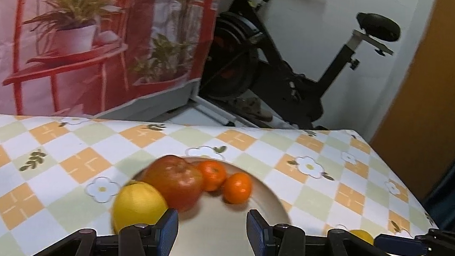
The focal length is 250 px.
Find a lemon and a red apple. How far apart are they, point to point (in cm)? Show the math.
Lemon: at (138, 203), depth ≈ 21.4 cm
Red apple: at (179, 182), depth ≈ 25.7 cm
Difference in the image plane ≈ 3.5 cm
Depth difference = 25.7 - 21.4 = 4.3 cm
Distance = √(difference in the image plane² + depth difference²) = √(3.5² + 4.3²) = 5.5 cm
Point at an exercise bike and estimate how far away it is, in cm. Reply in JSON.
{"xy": [233, 69], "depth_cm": 129.7}
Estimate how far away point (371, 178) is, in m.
0.430
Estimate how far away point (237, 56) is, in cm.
122.9
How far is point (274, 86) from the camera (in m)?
1.237
